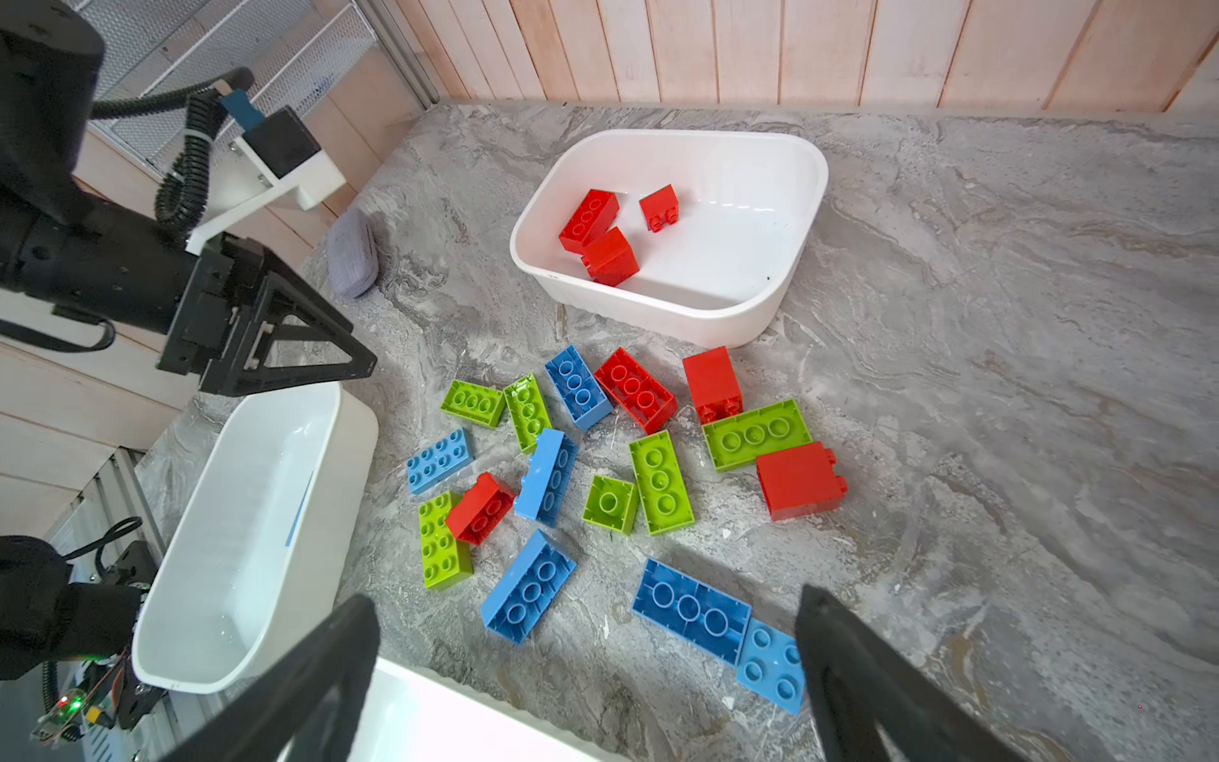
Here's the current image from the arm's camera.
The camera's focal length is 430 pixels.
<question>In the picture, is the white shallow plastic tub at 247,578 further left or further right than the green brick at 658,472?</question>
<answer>Left.</answer>
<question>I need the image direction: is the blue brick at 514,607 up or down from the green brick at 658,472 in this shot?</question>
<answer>Down.</answer>
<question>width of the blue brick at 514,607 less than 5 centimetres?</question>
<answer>Yep.</answer>
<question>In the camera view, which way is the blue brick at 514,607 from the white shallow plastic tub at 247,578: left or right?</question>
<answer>Right.</answer>
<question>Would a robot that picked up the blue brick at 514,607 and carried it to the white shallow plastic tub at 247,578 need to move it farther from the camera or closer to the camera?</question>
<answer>Farther.</answer>
